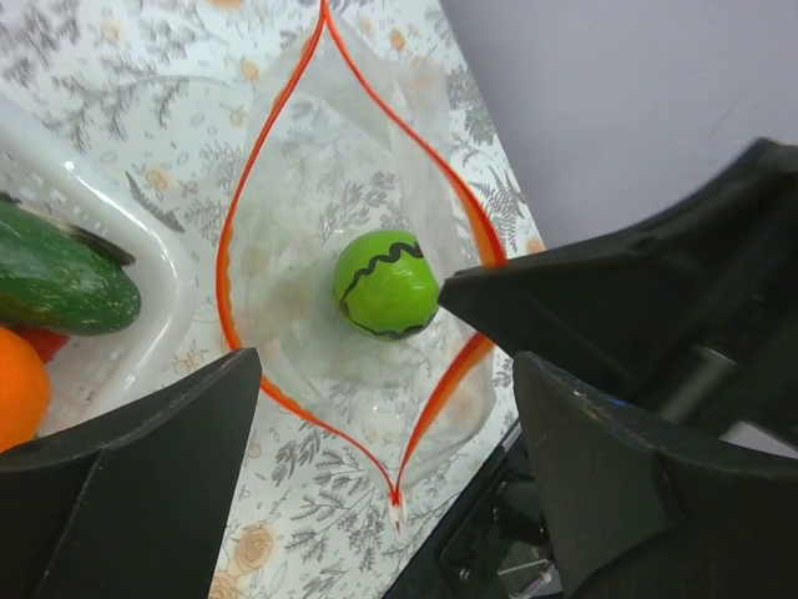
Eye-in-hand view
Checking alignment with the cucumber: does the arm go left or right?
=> left
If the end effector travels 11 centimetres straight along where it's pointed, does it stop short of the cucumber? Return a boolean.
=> False
